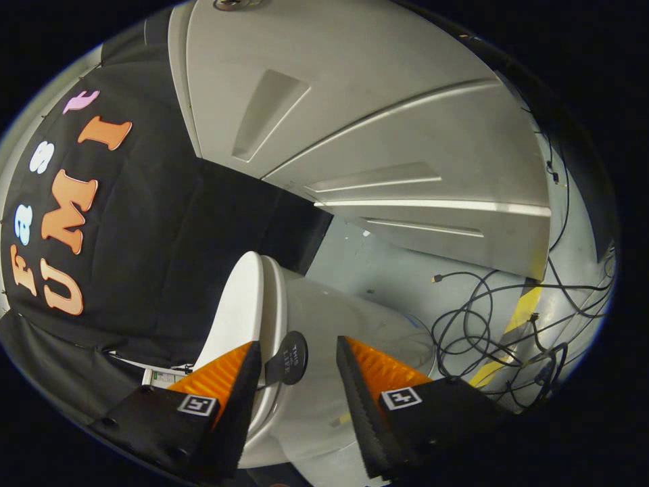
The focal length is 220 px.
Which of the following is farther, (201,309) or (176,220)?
(201,309)

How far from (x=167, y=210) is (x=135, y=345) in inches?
44.38

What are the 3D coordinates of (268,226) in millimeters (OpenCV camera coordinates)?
(-291, -100, 1120)

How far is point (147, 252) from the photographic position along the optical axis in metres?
0.826

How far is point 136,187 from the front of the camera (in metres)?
0.688

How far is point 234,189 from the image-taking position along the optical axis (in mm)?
947

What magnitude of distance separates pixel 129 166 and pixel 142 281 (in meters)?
0.681

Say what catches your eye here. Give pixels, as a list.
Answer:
- white toilet (351, 318)
- grey panelled wall (371, 135)

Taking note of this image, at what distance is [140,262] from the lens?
2.687 feet

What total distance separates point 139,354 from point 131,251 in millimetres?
833

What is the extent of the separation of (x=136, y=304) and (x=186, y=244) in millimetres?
557

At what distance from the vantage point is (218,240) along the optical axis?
100.9 centimetres

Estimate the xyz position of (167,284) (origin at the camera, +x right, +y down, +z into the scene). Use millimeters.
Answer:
(-827, 245, 943)

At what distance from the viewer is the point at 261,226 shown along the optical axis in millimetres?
1102

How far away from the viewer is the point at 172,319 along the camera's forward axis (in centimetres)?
103.2

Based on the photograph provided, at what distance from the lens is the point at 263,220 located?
3.583ft

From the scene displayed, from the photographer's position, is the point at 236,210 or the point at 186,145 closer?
the point at 186,145
